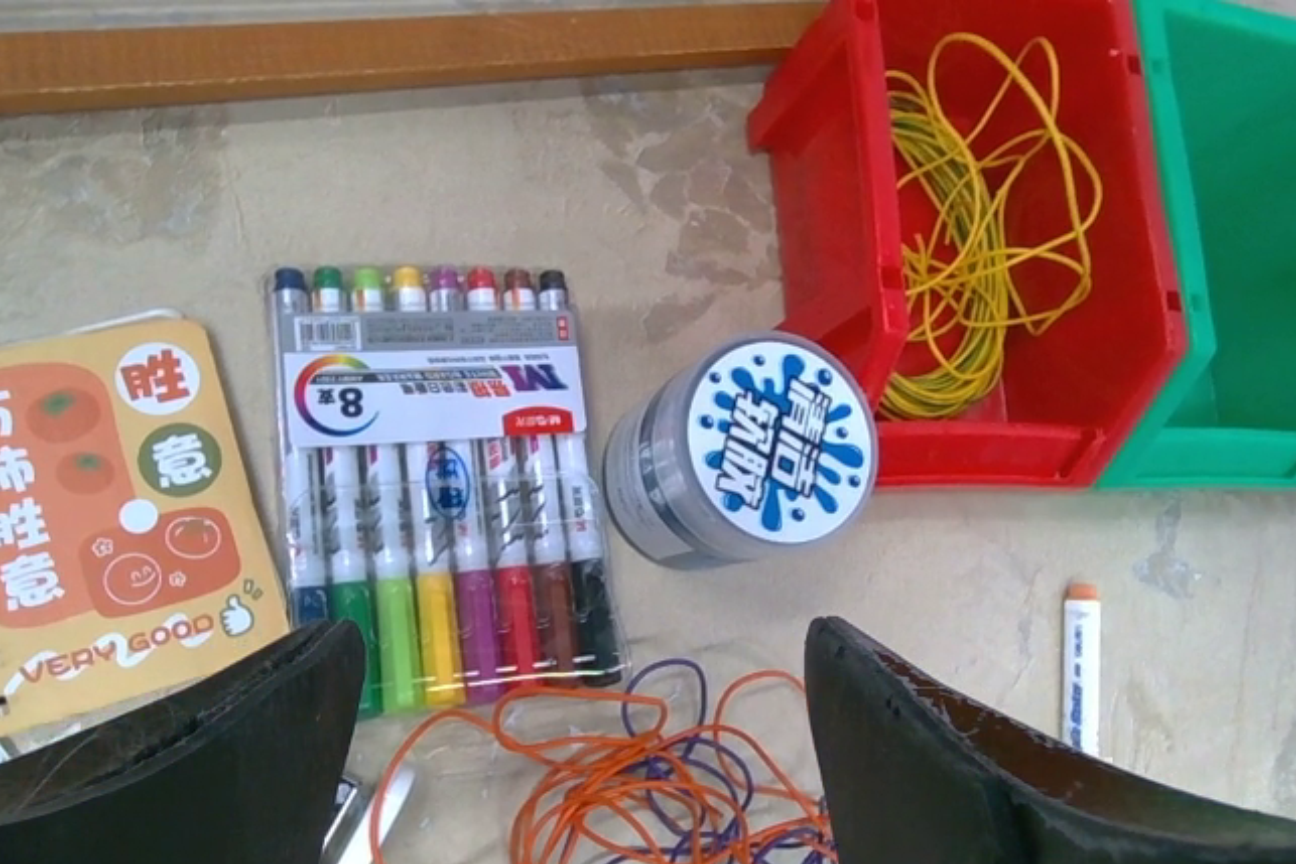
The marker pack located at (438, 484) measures 9.4 cm across.
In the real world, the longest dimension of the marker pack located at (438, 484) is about 14.0 cm.
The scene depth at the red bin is 30.7 cm.
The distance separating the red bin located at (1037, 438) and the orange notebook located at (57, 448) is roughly 31.2 cm.
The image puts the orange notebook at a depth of 24.0 cm.
